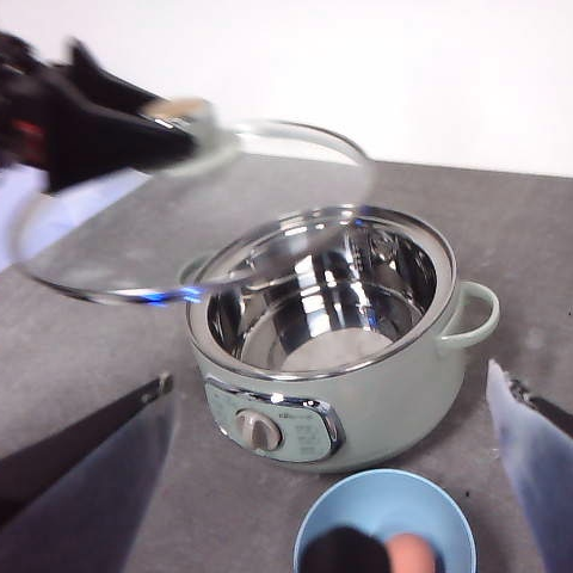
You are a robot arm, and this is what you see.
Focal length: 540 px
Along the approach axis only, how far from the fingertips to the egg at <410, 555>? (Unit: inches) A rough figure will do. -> Ignoring sideways offset, the egg at <410, 555> is ahead of the fingertips along the tool axis by 6 in.
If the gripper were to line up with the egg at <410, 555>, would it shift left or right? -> With respect to the fingers, the egg at <410, 555> is located on the right.
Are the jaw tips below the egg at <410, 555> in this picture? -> No.
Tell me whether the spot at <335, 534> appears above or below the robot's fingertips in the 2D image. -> The spot at <335, 534> appears below the robot's fingertips in the 2D image.
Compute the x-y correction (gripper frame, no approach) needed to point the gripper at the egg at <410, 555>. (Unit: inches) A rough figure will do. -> The in-plane displacement from the gripper axis to the egg at <410, 555> amounts to 2 in to the right and 9 in down.
